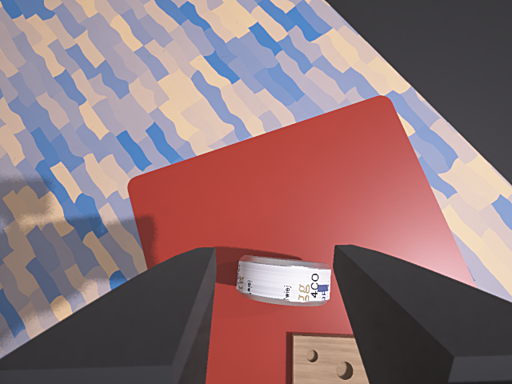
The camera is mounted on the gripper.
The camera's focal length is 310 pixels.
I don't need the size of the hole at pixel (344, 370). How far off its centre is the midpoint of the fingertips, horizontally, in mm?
129
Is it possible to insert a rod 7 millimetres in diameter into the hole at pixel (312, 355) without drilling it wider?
yes
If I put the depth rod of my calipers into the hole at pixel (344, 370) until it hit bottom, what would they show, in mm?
8
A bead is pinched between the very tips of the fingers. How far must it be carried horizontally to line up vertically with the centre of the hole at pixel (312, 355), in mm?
105
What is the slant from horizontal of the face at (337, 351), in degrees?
0
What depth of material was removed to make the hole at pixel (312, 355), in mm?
5
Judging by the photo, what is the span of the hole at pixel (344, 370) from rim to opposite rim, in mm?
17
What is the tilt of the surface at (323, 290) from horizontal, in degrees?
53
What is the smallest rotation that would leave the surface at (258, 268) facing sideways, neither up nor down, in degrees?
58
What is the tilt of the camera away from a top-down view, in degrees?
11
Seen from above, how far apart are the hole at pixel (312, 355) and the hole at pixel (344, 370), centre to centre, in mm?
33
